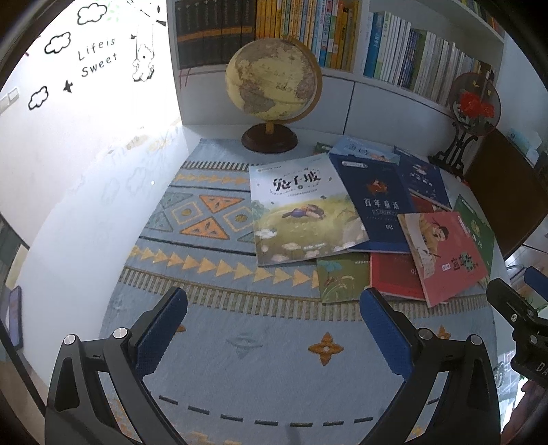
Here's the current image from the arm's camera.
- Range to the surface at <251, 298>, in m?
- 0.265 m
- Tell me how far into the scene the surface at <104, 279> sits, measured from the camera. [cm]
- 25.9 cm
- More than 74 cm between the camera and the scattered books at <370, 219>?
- No
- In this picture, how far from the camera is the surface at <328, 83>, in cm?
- 44.3 cm
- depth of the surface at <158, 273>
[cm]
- 27.6 cm
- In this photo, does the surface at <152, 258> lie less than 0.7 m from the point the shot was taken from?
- Yes
